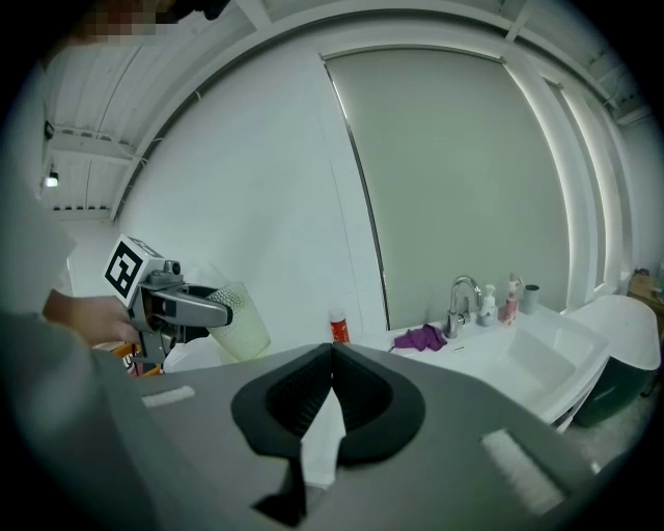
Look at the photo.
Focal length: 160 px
distance camera to point <395, 163> = 63.0 cm
distance camera to point <411, 223> = 65.7 cm
distance camera to point <328, 162> = 55.4 cm
distance camera to point <366, 253> = 57.6 cm
distance camera to point <269, 124> = 57.6 cm
distance camera to point <388, 285> = 71.4 cm
point <229, 199> distance from lens = 67.0 cm
distance point <411, 223> to point <328, 162> = 44.3 cm
